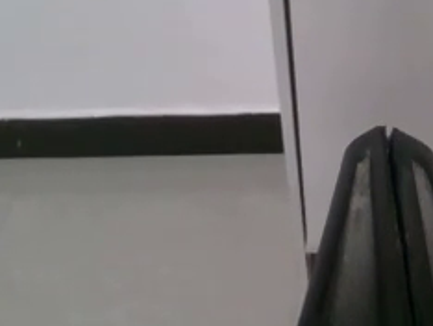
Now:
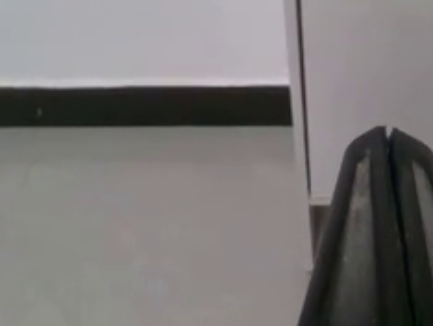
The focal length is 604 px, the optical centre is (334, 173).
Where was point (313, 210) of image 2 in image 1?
[309, 256]
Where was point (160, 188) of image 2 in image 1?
[147, 224]
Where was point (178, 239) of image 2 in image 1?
[166, 282]
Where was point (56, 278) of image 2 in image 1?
out of view
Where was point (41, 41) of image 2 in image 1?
[18, 71]
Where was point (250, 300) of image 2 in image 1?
out of view
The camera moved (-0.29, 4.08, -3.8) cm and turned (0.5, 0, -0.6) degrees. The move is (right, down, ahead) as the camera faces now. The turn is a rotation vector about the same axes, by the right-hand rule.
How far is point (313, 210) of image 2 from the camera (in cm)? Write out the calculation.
In image 1: (309, 256)
Lens distortion: small
With the camera's turn undone = (309, 256) rotated by (-0.5, 0, 0.6) degrees = (308, 261)
Parallax in y = 261 - 210 = 51 px
Pixels from centre = 261 - 173 = 88 px
Depth = (focal length · move down - pixels from centre · move ahead) / parallax = (604 · 4.08 - 88 · (-3.8)) / 51 = (2464.32 - (-334.4)) / 51 = 2798.72 / 51 = 54.9 cm
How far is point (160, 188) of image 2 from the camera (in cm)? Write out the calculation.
In image 1: (147, 224)
Lens distortion: small
With the camera's turn undone = (147, 224) rotated by (-0.5, 0, 0.6) degrees = (146, 227)
Parallax in y = 227 - 188 = 39 px
Pixels from centre = 227 - 173 = 54 px
Depth = (focal length · move down - pixels from centre · move ahead) / parallax = (604 · 4.08 - 54 · (-3.8)) / 39 = (2464.32 - (-205.2)) / 39 = 2669.52 / 39 = 68.4 cm
